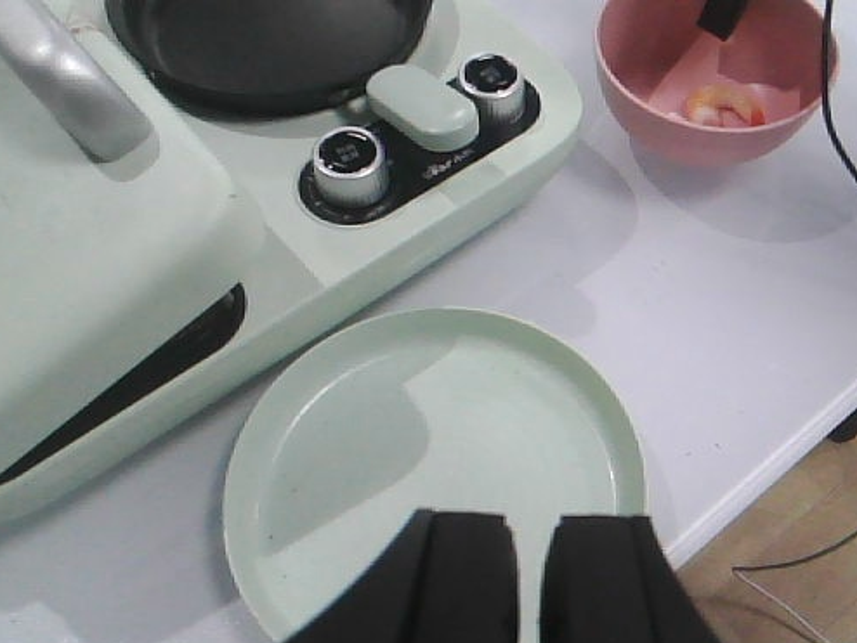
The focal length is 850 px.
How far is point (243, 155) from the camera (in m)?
0.410
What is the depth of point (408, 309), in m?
0.413
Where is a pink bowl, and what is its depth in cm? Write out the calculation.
Position in the image: (658, 56)
Opposite edges: (601, 83), (819, 83)
Size in the image = 819 - 601 = 218 px
Real size: about 12.7 cm
Distance from the camera = focal length * real size / size in the image = 850 * 12.7 / 218 = 49.5 cm
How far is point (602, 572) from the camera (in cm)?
9.9
